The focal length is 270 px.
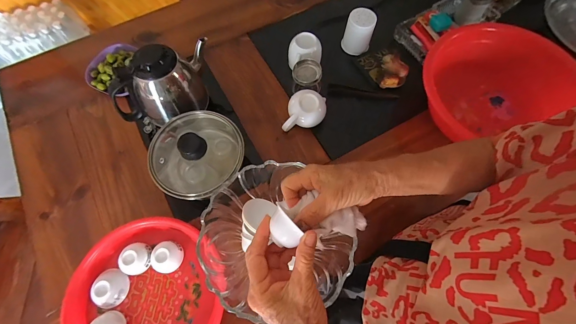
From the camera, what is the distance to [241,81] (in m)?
0.625

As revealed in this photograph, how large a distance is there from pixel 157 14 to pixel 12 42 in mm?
944

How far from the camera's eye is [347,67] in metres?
0.630

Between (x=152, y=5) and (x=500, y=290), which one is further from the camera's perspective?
(x=152, y=5)

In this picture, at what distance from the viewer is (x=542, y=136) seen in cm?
26.8

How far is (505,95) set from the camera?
59.0 cm

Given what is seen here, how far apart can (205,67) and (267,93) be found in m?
0.173

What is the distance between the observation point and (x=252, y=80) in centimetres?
61.9

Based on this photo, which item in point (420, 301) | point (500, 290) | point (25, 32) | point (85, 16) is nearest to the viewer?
point (500, 290)

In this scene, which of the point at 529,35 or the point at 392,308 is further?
the point at 529,35

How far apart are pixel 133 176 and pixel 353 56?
0.564 metres

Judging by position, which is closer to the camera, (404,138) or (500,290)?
(500,290)

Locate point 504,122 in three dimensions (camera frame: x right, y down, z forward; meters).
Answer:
(0.456, -0.083, 0.558)

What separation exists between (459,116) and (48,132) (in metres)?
0.887

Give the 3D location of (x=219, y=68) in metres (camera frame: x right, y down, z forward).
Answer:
(-0.165, -0.224, 0.637)

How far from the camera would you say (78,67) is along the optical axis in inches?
25.04

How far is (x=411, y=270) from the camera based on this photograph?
0.348 metres

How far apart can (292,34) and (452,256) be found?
589mm

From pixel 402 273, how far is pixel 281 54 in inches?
21.33

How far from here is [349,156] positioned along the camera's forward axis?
54.6cm

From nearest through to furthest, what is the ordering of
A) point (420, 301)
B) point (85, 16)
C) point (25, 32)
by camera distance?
point (420, 301) → point (25, 32) → point (85, 16)

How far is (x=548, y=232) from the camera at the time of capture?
19.7 cm

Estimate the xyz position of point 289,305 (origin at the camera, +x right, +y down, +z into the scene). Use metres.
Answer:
(0.001, 0.136, 0.253)
